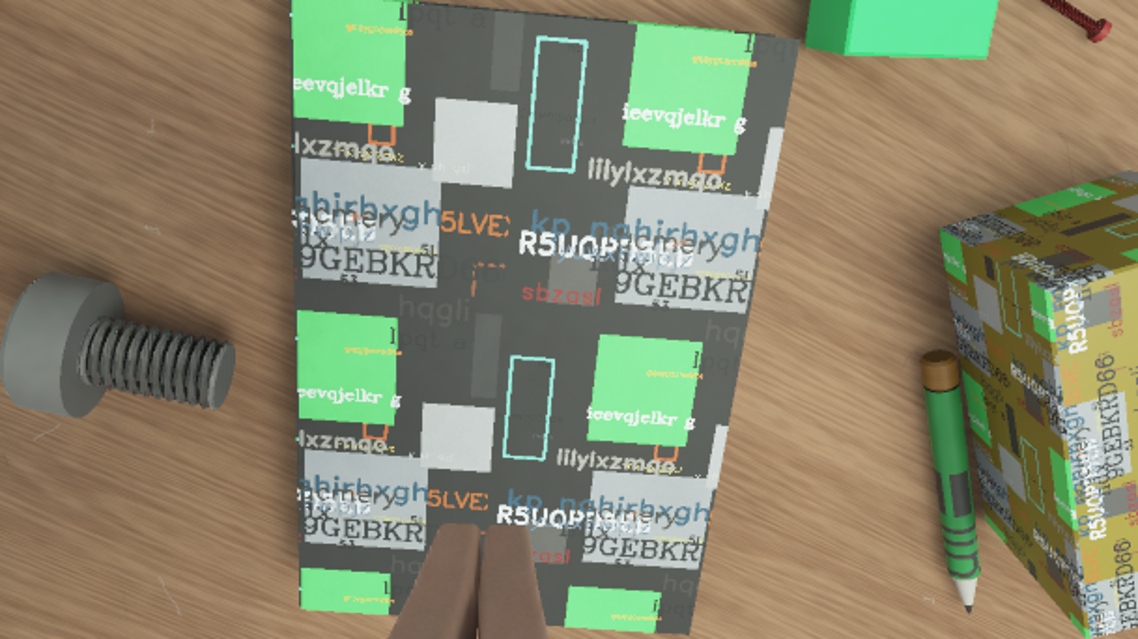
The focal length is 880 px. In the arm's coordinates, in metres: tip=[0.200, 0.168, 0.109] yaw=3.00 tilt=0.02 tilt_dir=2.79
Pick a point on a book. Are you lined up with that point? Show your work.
Book: pixel (522, 292)
Spot straight below the gripper: (502, 353)
Gap right in the image ≈ 0.006 m
Gap up in the image ≈ 0.017 m
Image right, in the arm's axes = (cos(yaw), sin(yaw)) = (cos(3.00), sin(3.00)) = (-0.990, 0.141)
Image up, in the arm's axes = (-sin(yaw), cos(yaw)) = (-0.141, -0.990)
Move = gap right * image right + gap up * image up = 0.006 * (-0.990, 0.141) + 0.017 * (-0.141, -0.990) = (-0.008, -0.016) m
Goal = tip + move = (0.200, 0.168) + (-0.008, -0.016) = (0.192, 0.152) m
Distance to move = sqrt((-0.008)^2 + (-0.016)^2) = 0.018 m
Lined up (within 0.02 m)? 0.018 < 0.02, so yes
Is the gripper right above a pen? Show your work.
Pen: pixel (952, 469)
Spot straight below the gripper: (502, 353)
Gap right in the image ≈ 0.136 m
Gap up in the image ≈ -0.042 m
Image right, in the arm's axes = (cos(yaw), sin(yaw)) = (cos(3.00), sin(3.00)) = (-0.990, 0.141)
Image up, in the arm's axes = (-sin(yaw), cos(yaw)) = (-0.141, -0.990)
Move = gap right * image right + gap up * image up = 0.136 * (-0.990, 0.141) + (-0.042) * (-0.141, -0.990) = (-0.129, 0.061) m
Goal = tip + move = (0.200, 0.168) + (-0.129, 0.061) = (0.071, 0.229) m
Distance to move = sqrt((-0.129)^2 + 0.061^2) = 0.143 m
Lined up (within 0.02 m)? 0.143 >= 0.02, so no
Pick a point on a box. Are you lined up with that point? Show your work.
Box: pixel (1056, 387)
Spot straight below the gripper: (502, 353)
Gap right in the image ≈ 0.131 m
Gap up in the image ≈ 0.007 m (as if seen from straight overhead; perspective puts the point's pixel below the landing spot)
Image right, in the arm's axes = (cos(yaw), sin(yaw)) = (cos(3.00), sin(3.00)) = (-0.990, 0.141)
Image up, in the arm's axes = (-sin(yaw), cos(yaw)) = (-0.141, -0.990)
Move = gap right * image right + gap up * image up = 0.131 * (-0.990, 0.141) + 0.007 * (-0.141, -0.990) = (-0.131, 0.012) m
Goal = tip + move = (0.200, 0.168) + (-0.131, 0.012) = (0.069, 0.180) m
Distance to move = sqrt((-0.131)^2 + 0.012^2) = 0.132 m
Lined up (within 0.02 m)? 0.132 >= 0.02, so no
